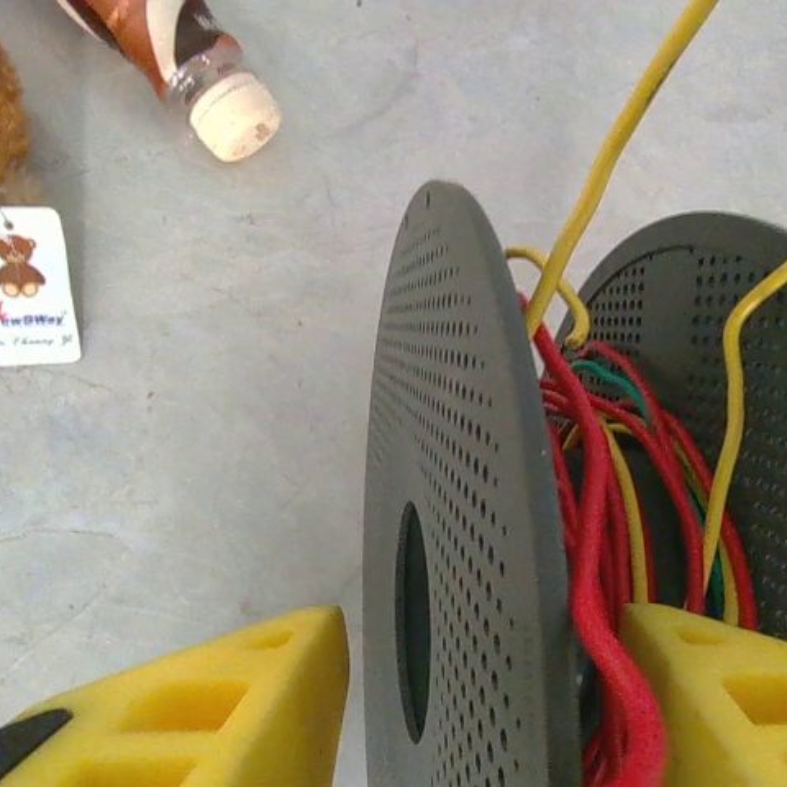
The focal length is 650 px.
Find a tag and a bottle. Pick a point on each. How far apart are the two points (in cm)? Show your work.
Tag: at (25, 327), depth ~ 22.8 cm
Bottle: at (176, 41), depth ~ 23.4 cm
Offset in the image plane ~ 11.7 cm
Depth offset = 23.4 - 22.8 = 0.6 cm
Distance = sqrt(offset in the image plane**2 + depth offset**2) = sqrt(11.7**2 + 0.6**2) = 11.7 cm
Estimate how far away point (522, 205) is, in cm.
29.9
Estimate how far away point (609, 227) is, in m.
0.309
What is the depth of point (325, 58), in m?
0.288
